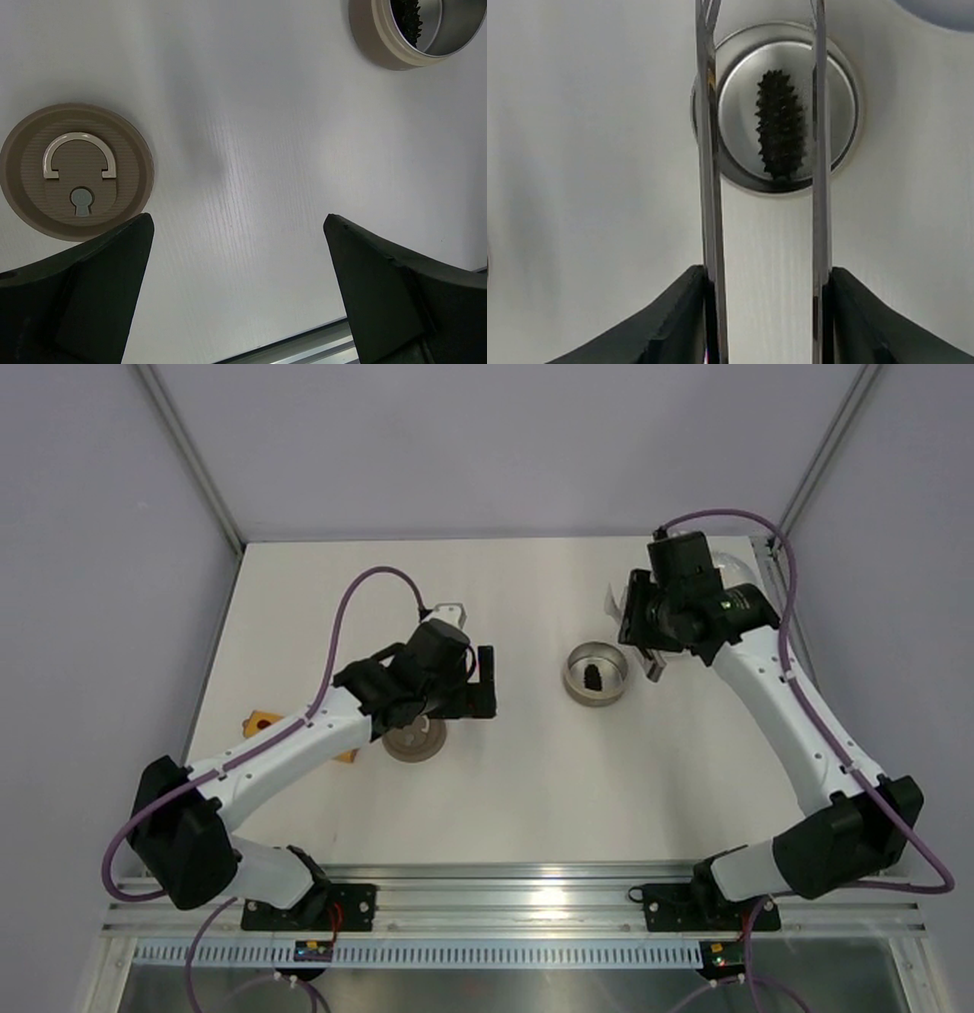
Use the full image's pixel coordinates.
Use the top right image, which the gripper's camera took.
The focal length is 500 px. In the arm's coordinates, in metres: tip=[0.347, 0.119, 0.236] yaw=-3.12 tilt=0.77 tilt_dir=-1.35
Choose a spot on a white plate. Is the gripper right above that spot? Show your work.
White plate: pixel (960, 4)
Going straight down, the gripper lands at: (829, 205)
Offset right in the image ≈ 0.085 m
Offset up in the image ≈ 0.133 m
Image right, in the arm's axes = (cos(yaw), sin(yaw)) = (cos(-3.12), sin(-3.12)) = (-1.000, -0.022)
Image up, in the arm's axes = (-sin(yaw), cos(yaw)) = (0.022, -1.000)
Move = offset right × image right + offset up × image up = 0.085 × (-1.000, -0.022) + 0.133 × (0.022, -1.000) = (-0.082, -0.135) m
Goal = tip + move = (0.347, 0.119) + (-0.082, -0.135) = (0.265, -0.016) m
Distance to move = √((-0.082)² + (-0.135)²) = 0.158 m
Lined up (within 0.02 m)? 0.158 ≥ 0.02, so no
